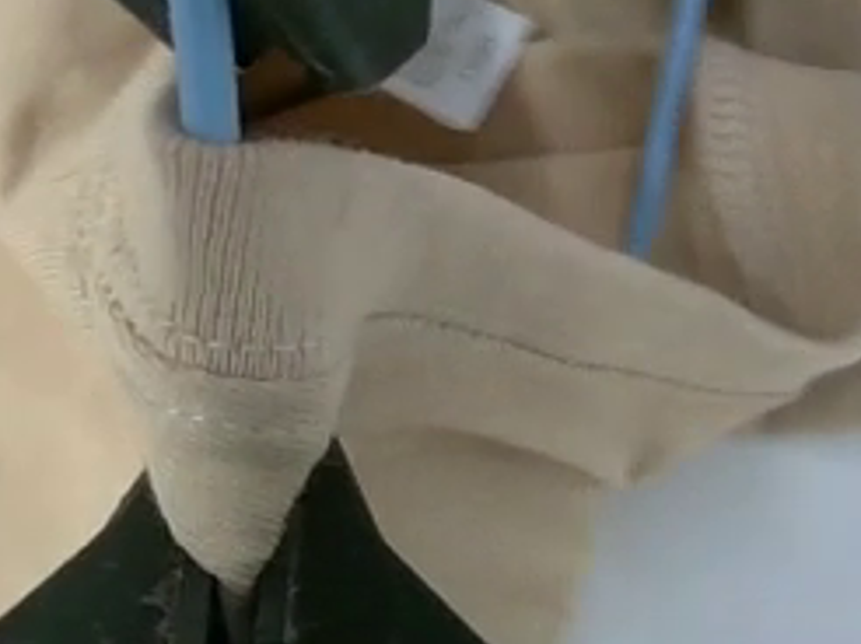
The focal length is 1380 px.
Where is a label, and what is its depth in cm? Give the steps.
Location: (449, 82)
Edge pixels: (430, 114), (486, 1)
Size in pixels = √((486 - 430)² + (114 - 1)²) = 126 px
Actual size ≈ 1.8 cm
Depth = focal length × actual size / size in pixels = 1380 × 1.8 / 126 = 19.7 cm
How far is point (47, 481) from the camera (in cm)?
19.4
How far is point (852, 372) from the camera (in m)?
0.212
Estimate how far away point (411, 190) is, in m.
0.122
